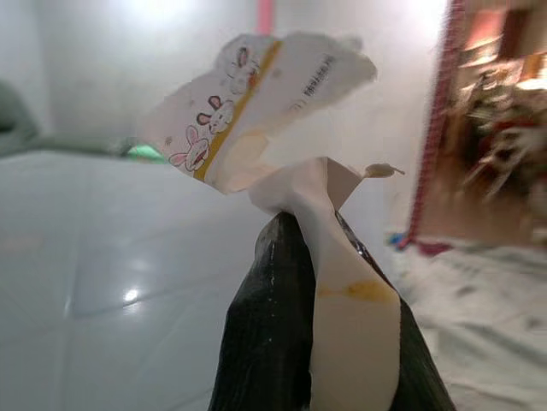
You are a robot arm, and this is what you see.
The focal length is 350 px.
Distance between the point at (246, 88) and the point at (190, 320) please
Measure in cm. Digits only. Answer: 17.7
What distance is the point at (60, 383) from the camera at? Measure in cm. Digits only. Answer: 18.8
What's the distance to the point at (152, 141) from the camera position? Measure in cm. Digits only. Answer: 14.6
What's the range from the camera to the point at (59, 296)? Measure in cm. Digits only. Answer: 26.5
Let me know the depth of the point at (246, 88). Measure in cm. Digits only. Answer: 12.7
